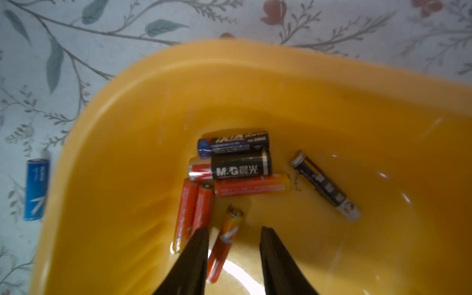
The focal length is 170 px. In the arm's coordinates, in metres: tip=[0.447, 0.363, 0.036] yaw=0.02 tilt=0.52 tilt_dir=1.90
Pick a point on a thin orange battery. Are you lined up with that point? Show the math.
Thin orange battery: pixel (224, 242)
Spot straight below the gripper: (236, 234)
Offset right in the image ~ -0.007 m
Offset up in the image ~ -0.005 m
Image right, in the arm's axes = (cos(yaw), sin(yaw)) = (cos(0.02), sin(0.02)) = (1.000, 0.020)
Image up, in the arm's axes = (-sin(yaw), cos(yaw)) = (-0.020, 1.000)
Move = offset right * image right + offset up * image up = -0.007 * (1.000, 0.020) + (-0.005) * (-0.020, 1.000) = (-0.007, -0.005) m
New position = tip + move = (0.447, 0.363) + (-0.007, -0.005) = (0.440, 0.358) m
Distance to move = sqrt((-0.007)**2 + (-0.005)**2) = 0.009 m
Lined up (within 0.02 m)? 0.009 < 0.02, so yes
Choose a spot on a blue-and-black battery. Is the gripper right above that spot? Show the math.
Blue-and-black battery: pixel (232, 143)
Spot straight below the gripper: (236, 234)
Offset right in the image ~ -0.002 m
Offset up in the image ~ 0.051 m
Image right, in the arm's axes = (cos(yaw), sin(yaw)) = (cos(0.02), sin(0.02)) = (1.000, 0.020)
Image up, in the arm's axes = (-sin(yaw), cos(yaw)) = (-0.020, 1.000)
Move = offset right * image right + offset up * image up = -0.002 * (1.000, 0.020) + 0.051 * (-0.020, 1.000) = (-0.003, 0.051) m
New position = tip + move = (0.447, 0.363) + (-0.003, 0.051) = (0.444, 0.414) m
Distance to move = sqrt((-0.003)**2 + 0.051**2) = 0.051 m
Lined up (within 0.02 m)? 0.051 >= 0.02, so no
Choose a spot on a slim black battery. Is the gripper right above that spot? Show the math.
Slim black battery: pixel (327, 185)
Spot straight below the gripper: (236, 234)
Offset right in the image ~ 0.051 m
Offset up in the image ~ 0.031 m
Image right, in the arm's axes = (cos(yaw), sin(yaw)) = (cos(0.02), sin(0.02)) = (1.000, 0.020)
Image up, in the arm's axes = (-sin(yaw), cos(yaw)) = (-0.020, 1.000)
Move = offset right * image right + offset up * image up = 0.051 * (1.000, 0.020) + 0.031 * (-0.020, 1.000) = (0.050, 0.032) m
New position = tip + move = (0.447, 0.363) + (0.050, 0.032) = (0.497, 0.395) m
Distance to move = sqrt(0.050**2 + 0.032**2) = 0.059 m
Lined up (within 0.02 m)? 0.059 >= 0.02, so no
